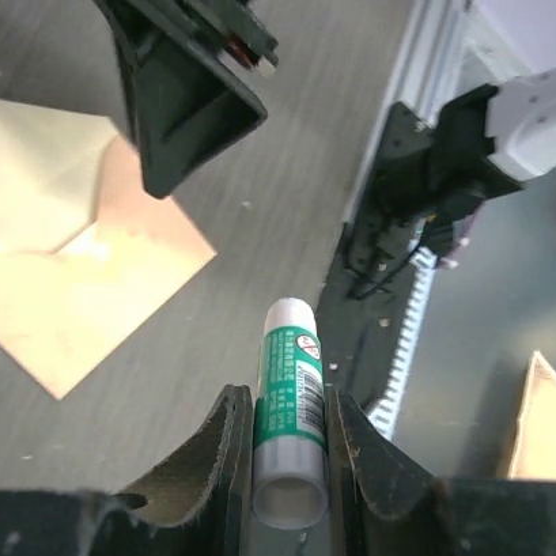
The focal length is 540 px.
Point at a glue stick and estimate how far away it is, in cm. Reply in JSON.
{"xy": [290, 485], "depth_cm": 11.3}
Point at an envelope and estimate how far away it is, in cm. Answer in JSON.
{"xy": [38, 231], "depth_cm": 34.9}
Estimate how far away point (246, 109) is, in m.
0.257
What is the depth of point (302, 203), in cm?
48.1
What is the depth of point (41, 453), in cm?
34.2
